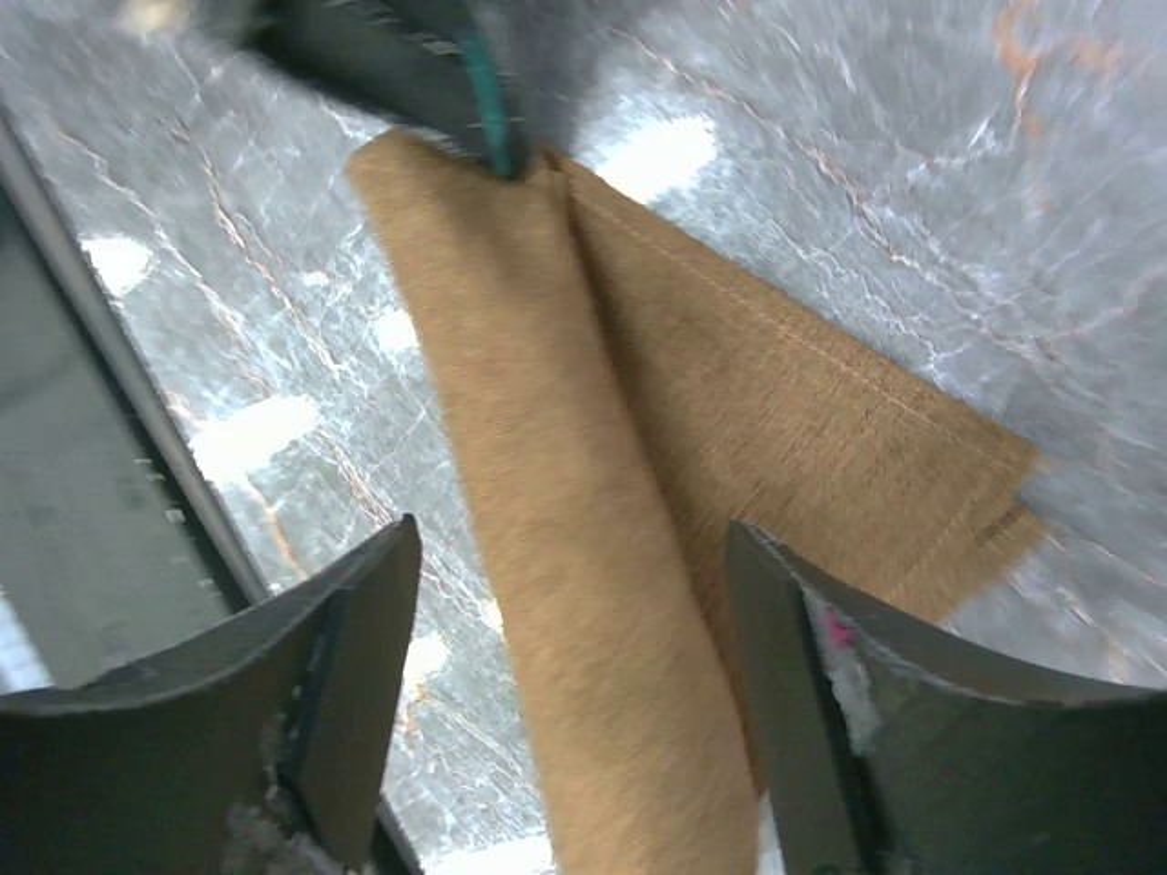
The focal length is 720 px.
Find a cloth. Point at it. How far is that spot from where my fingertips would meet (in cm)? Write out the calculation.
Where the fingertips would meet: at (571, 539), depth ~ 14.9 cm
Cloth: at (642, 400), depth ~ 22.7 cm
Forward = object depth - fingertip depth = 22.7 - 14.9 = 7.8 cm
Right of the fingertips ~ 2.2 cm
Down from the fingertips ~ -3.3 cm
Total distance = sqrt(forward**2 + right**2 + down**2) = sqrt(7.8**2 + 2.2**2 + (-3.3)**2) = 8.8 cm
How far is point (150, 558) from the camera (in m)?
0.286
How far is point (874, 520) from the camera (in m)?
0.215
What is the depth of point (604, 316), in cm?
22.5
